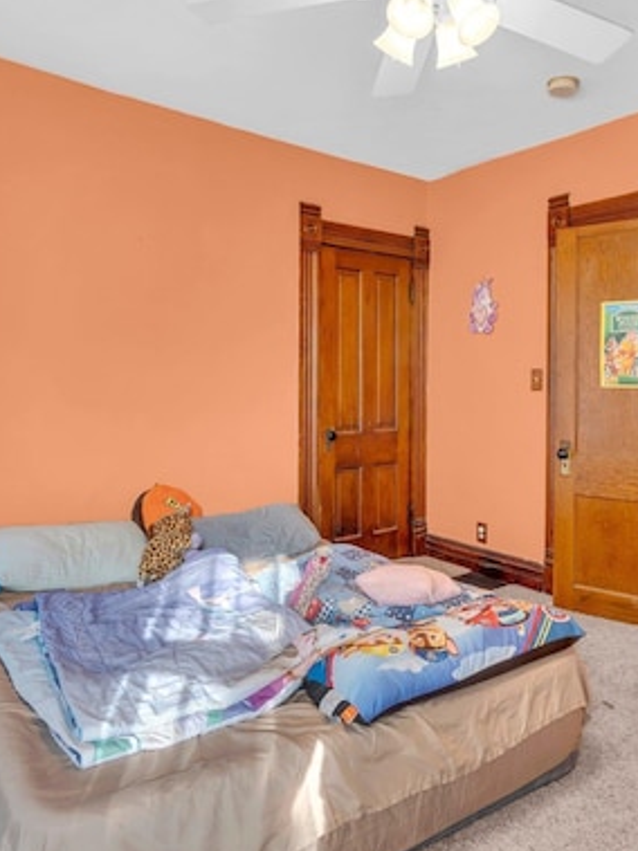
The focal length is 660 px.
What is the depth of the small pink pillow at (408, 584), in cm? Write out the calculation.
Edge pixels: (355, 584), (459, 584)
Actual size ≈ 39.9 cm
Size in pixels = 459 − 355 = 104 px
Distance = focal length × actual size ÷ size in pixels = 660 × 39.9 ÷ 104 = 253.2 cm
